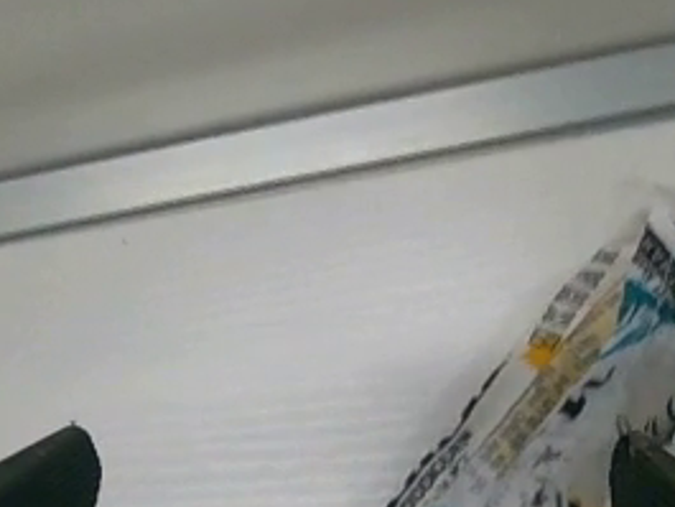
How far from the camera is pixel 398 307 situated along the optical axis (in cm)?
31.3

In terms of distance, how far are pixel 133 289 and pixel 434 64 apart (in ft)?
0.402

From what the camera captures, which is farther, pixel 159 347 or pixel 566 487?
pixel 159 347

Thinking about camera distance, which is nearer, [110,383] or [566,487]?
[566,487]

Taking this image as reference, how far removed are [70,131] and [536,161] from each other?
0.510 feet

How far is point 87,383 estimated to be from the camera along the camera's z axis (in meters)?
0.334

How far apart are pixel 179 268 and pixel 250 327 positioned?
0.107 feet

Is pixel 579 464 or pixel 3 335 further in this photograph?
pixel 3 335

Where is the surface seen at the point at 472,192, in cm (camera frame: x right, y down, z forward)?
(4.3, -1.9, 31.5)

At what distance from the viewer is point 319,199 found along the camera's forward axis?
1.075 ft

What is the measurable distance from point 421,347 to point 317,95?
3.54 inches

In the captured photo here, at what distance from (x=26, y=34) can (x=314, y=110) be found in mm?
91

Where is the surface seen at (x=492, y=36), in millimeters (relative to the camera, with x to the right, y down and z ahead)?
(48, -66, 310)

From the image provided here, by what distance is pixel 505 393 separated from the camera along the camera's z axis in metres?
0.294

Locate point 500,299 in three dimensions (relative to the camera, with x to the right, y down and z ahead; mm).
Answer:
(50, 14, 305)

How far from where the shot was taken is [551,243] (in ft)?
1.002

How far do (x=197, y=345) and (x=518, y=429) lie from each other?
108mm

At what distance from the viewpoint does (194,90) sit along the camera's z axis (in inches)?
13.11

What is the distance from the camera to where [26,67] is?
322mm

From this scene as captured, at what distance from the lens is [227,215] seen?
33.5 cm

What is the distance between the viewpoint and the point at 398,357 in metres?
0.309
